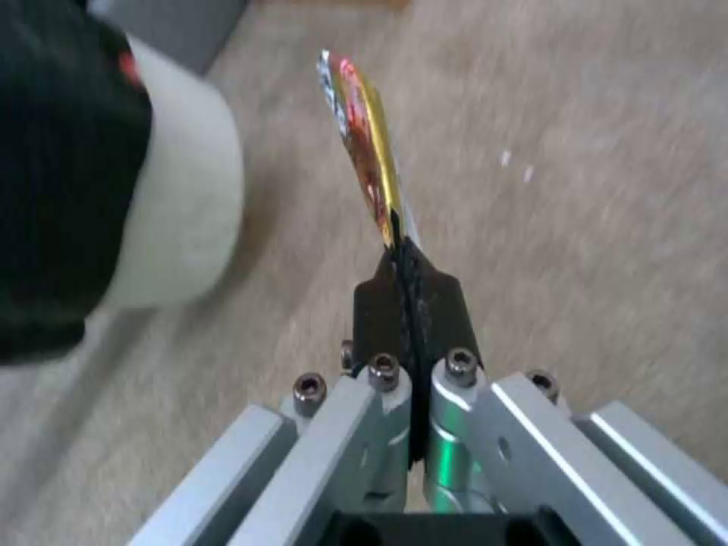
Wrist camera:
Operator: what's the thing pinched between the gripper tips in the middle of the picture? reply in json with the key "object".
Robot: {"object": "shiny wrapper"}
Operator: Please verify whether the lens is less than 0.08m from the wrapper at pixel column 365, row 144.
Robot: No.
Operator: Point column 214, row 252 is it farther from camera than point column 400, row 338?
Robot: Yes.
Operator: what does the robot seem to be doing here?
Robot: it looks like it's picking up a piece of litter, maybe to drop it in a bin.
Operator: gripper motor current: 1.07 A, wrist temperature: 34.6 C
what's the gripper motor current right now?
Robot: the gripper motor current is 1.07 A.
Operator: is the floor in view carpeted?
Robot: yes, the floor is covered in beige carpet.
